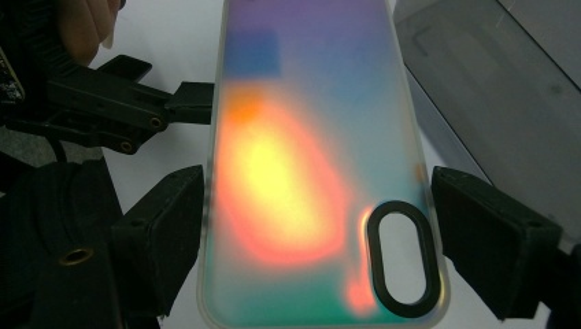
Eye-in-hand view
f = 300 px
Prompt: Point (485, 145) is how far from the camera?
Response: Roughly 215 millimetres from the viewpoint.

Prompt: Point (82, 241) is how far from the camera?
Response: Roughly 324 millimetres from the viewpoint.

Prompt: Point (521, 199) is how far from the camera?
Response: Roughly 204 millimetres from the viewpoint.

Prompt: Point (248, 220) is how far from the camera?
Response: Roughly 83 millimetres from the viewpoint.

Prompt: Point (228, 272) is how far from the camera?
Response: Roughly 79 millimetres from the viewpoint.

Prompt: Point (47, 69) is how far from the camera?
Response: Roughly 125 millimetres from the viewpoint.

